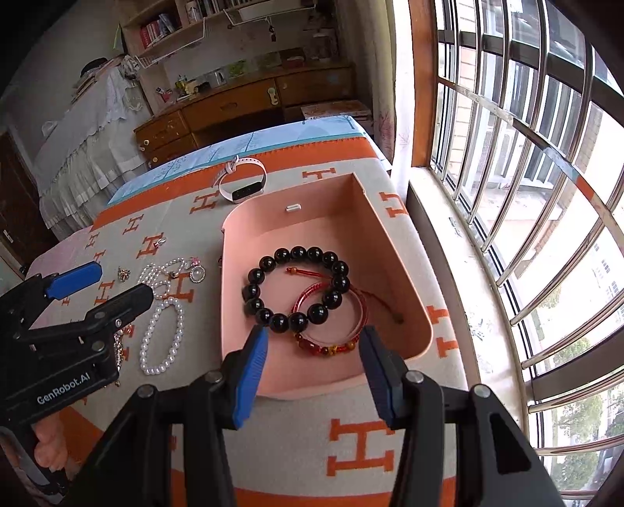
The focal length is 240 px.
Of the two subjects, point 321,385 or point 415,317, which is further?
point 415,317

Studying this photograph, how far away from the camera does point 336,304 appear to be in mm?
173

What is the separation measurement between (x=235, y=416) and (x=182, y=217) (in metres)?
0.327

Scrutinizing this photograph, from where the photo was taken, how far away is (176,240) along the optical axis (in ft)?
0.935

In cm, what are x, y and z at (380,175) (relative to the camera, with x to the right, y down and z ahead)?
(8.9, -12.2, 28.7)

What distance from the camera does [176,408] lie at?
0.062 m

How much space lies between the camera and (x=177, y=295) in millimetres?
229

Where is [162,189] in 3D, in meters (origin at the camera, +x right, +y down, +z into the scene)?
(-0.303, -0.159, 0.392)

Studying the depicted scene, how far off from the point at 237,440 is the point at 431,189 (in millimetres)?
920

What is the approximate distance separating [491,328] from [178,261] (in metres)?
0.661

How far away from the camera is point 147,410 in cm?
5.4

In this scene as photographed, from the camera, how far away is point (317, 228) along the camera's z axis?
0.803 ft

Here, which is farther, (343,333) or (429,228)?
(429,228)

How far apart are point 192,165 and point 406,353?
1.665ft

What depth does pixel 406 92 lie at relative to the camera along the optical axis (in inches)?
19.40

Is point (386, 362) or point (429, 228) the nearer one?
point (386, 362)

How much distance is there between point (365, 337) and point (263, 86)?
3.729 ft

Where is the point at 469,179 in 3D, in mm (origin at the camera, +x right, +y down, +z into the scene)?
(534, -305, 643)

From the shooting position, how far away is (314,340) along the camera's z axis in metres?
0.174

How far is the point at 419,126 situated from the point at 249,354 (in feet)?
3.119

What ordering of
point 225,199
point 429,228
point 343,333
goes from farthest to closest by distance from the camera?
1. point 429,228
2. point 225,199
3. point 343,333

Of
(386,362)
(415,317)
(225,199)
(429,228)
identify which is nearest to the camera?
(386,362)

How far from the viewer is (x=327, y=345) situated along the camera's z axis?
173 millimetres
